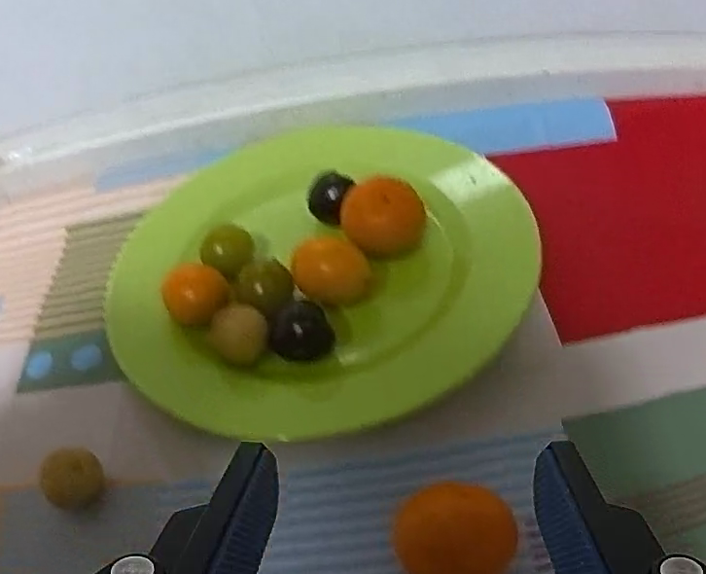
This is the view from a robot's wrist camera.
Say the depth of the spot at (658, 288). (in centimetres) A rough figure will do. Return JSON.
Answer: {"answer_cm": 27}
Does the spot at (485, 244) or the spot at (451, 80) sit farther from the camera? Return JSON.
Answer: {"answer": "spot at (451, 80)"}
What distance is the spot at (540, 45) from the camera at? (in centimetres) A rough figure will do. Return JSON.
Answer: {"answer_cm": 36}
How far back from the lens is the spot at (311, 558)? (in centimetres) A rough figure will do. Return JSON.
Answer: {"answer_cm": 20}
